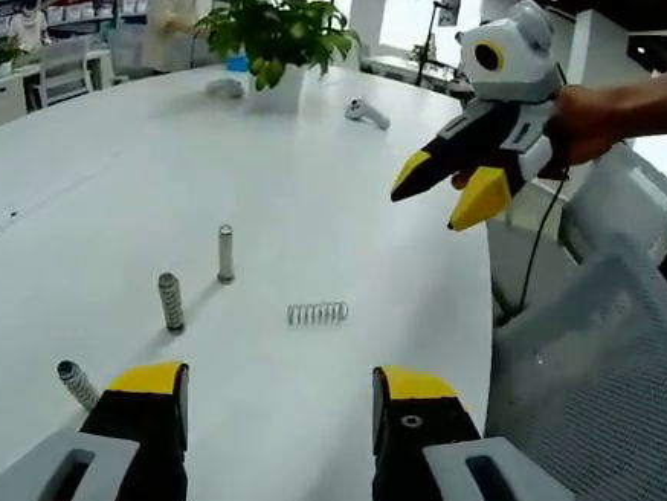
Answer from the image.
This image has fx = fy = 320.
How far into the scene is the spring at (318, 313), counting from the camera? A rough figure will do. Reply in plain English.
Approximately 287 mm.
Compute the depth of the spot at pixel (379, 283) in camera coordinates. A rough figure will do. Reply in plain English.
It's roughly 334 mm from the lens.
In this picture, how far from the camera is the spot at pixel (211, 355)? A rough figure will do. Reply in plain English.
Depth: 230 mm.
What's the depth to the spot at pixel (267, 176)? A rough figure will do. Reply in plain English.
About 472 mm from the camera.
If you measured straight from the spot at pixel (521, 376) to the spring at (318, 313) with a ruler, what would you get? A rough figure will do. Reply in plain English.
Estimated: 209 mm.
